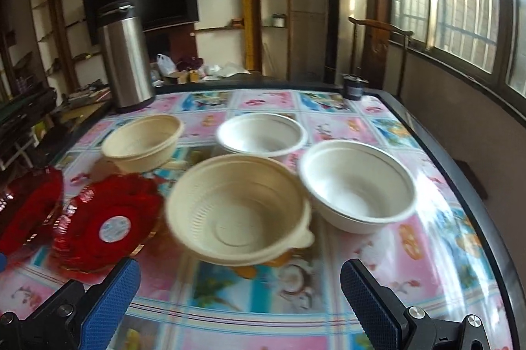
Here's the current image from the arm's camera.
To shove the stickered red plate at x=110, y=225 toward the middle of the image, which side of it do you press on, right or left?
left
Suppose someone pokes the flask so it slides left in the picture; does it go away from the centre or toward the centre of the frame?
away from the centre
